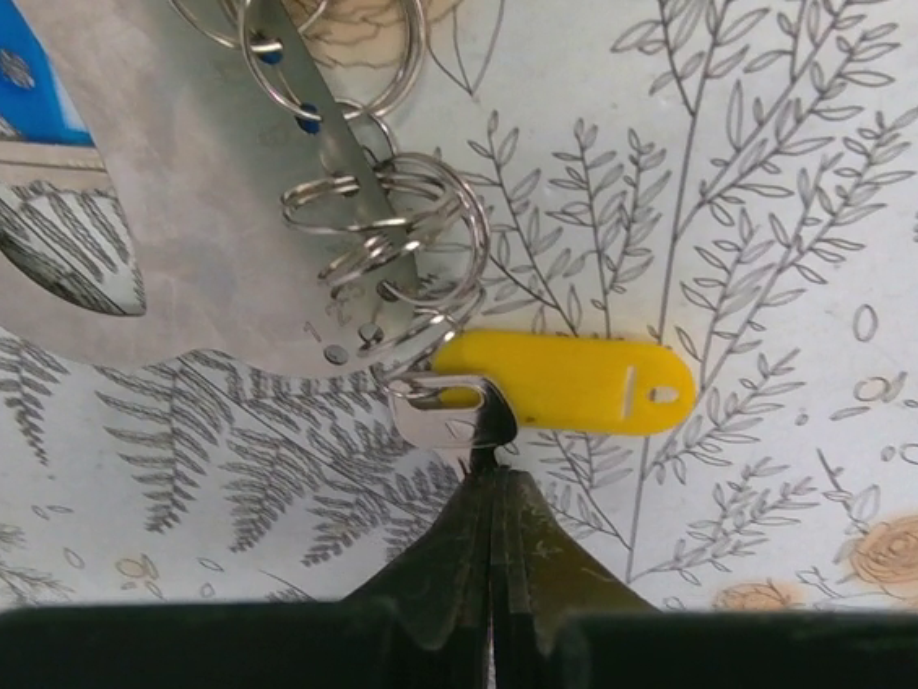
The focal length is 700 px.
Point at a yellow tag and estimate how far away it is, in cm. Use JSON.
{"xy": [593, 385], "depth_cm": 12.9}
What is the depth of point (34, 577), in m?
0.182
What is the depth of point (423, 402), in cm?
13.7
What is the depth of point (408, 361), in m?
0.131
